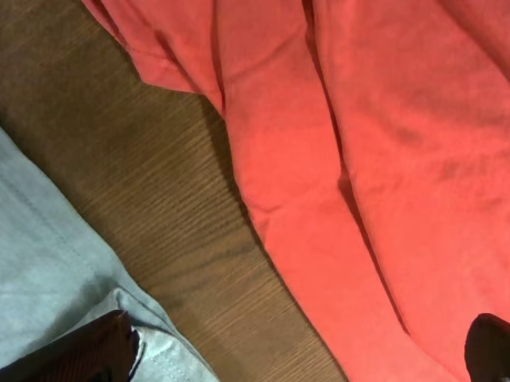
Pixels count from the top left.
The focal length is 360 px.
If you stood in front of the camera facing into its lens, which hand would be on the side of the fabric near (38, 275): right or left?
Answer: right
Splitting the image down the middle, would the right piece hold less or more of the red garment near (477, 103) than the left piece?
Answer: more
